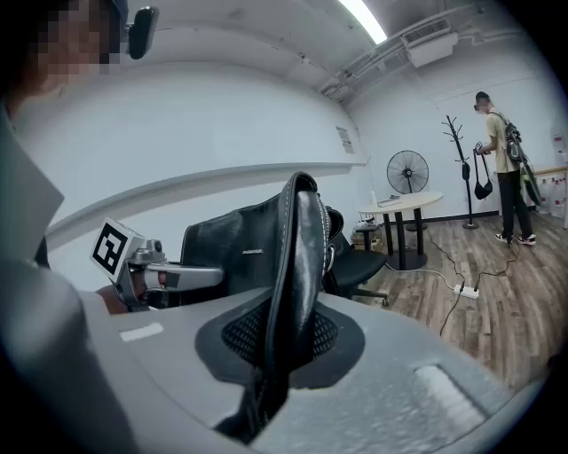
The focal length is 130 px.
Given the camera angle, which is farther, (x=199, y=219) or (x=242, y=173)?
(x=242, y=173)

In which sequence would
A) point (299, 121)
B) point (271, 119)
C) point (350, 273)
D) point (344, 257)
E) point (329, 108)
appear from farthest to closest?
point (329, 108)
point (299, 121)
point (271, 119)
point (344, 257)
point (350, 273)

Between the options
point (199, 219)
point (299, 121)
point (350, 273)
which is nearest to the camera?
point (350, 273)

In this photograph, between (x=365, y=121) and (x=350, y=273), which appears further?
(x=365, y=121)

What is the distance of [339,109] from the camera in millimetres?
2166

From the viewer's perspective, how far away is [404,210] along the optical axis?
0.888 m

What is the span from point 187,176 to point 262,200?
0.704m

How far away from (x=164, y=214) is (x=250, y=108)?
1342 millimetres

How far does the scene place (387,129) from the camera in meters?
1.905

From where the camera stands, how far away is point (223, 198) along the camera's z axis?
1.110 metres

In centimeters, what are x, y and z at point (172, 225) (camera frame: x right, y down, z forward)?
(-87.9, 0.4, 87.0)

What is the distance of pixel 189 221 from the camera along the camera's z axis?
94.6 centimetres

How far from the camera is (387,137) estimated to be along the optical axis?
196.6 cm

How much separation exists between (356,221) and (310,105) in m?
2.102

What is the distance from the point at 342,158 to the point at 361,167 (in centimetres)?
87.8

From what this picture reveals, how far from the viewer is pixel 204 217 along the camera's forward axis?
1015mm

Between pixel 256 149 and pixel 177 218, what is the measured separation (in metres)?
0.924

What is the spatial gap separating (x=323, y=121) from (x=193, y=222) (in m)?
2.273

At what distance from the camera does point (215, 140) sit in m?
0.971

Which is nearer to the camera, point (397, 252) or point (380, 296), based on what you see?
point (380, 296)

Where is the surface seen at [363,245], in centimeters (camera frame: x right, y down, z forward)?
(125.1, 32.0, 195.2)

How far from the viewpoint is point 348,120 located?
2.288 meters

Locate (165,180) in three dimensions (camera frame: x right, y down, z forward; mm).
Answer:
(-886, -333, 774)
